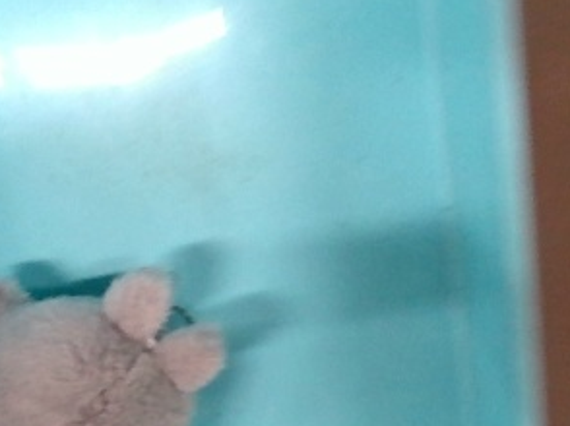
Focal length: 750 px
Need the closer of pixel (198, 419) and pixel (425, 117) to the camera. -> pixel (425, 117)
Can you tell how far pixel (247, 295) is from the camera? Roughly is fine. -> 300 millimeters
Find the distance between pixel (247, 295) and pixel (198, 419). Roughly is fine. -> 62 millimeters
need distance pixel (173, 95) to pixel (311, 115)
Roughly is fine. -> 52 millimeters
